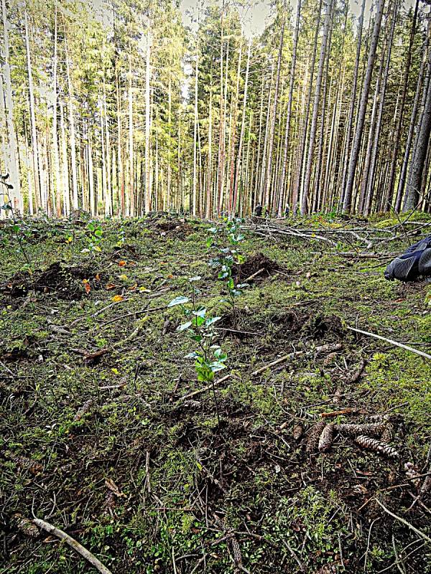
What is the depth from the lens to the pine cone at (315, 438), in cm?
173.3
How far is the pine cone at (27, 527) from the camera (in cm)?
139.6
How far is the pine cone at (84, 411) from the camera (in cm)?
208.2
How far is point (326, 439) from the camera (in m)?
1.696
